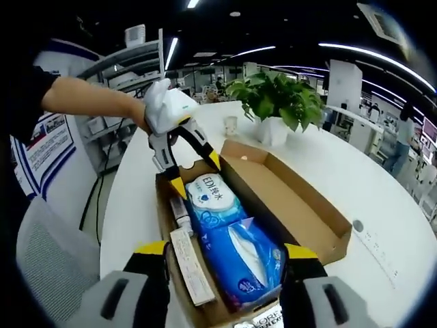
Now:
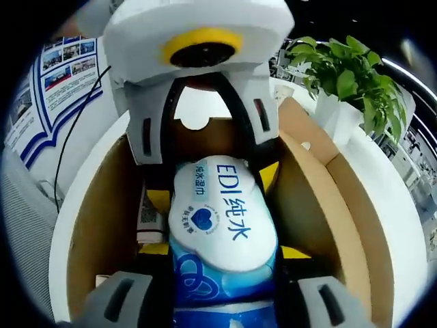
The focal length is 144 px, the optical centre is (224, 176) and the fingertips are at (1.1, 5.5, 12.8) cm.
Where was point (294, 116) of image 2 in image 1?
[231, 147]
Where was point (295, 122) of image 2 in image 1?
[233, 149]
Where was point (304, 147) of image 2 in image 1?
[243, 159]
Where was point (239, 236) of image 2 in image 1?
[219, 198]
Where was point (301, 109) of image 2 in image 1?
[234, 142]
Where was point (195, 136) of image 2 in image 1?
[190, 171]
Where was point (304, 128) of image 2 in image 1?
[239, 150]
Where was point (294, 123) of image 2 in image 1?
[233, 150]
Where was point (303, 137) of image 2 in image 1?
[240, 154]
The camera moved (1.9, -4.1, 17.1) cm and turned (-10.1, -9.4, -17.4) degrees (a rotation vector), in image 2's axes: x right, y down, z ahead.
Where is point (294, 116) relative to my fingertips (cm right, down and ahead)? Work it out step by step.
Same point in image 1: (231, 147)
Lens distortion: too large to triangulate
Estimated depth ≈ 14.0 cm
Right of the camera ≈ 8.0 cm
Down from the camera ≈ -6.9 cm
Offset = (right, down, depth) - fingertips = (8.0, -6.9, 14.0) - (1.1, 5.5, 12.8) = (6.9, -12.4, 1.2) cm
Between the fingers? no
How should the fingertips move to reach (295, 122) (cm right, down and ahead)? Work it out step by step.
Same point in image 1: (233, 149)
Lens distortion: too large to triangulate
Estimated depth ≈ 14.6 cm
Right of the camera ≈ 8.4 cm
Down from the camera ≈ -6.4 cm
Offset = (right, down, depth) - fingertips = (8.4, -6.4, 14.6) - (1.1, 5.5, 12.8) = (7.3, -11.9, 1.8) cm
Between the fingers? no
